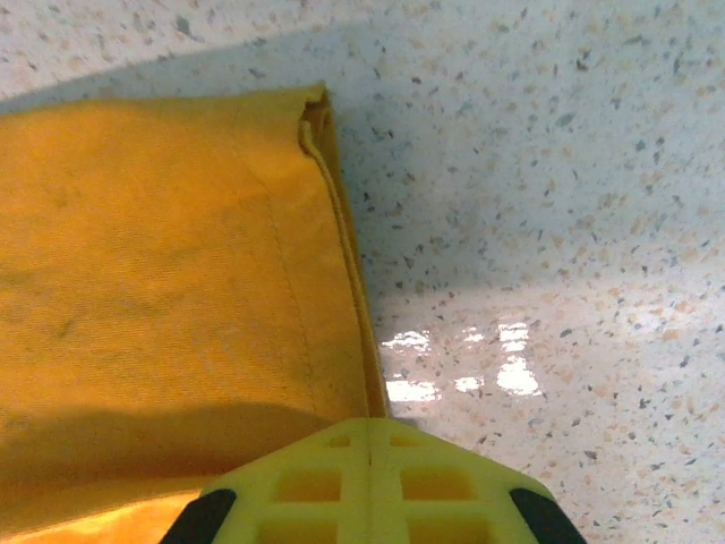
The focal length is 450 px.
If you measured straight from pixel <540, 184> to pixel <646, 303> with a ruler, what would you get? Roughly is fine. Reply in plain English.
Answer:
From pixel <540, 184> to pixel <646, 303> it is 5 centimeters.
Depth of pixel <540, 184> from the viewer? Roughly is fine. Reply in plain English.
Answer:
The camera is separated from pixel <540, 184> by 12 centimeters.
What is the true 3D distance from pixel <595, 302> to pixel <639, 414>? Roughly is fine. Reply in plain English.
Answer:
Taking depth into account, pixel <595, 302> and pixel <639, 414> are 4 centimeters apart.
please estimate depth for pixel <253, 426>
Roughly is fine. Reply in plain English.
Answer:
Pixel <253, 426> is at a depth of 13 centimeters.
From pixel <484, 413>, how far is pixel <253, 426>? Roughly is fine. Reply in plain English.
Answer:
The Euclidean distance from pixel <484, 413> to pixel <253, 426> measures 7 centimeters.
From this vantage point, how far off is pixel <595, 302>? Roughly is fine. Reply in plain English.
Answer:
The camera sees pixel <595, 302> at a depth of 12 centimeters.
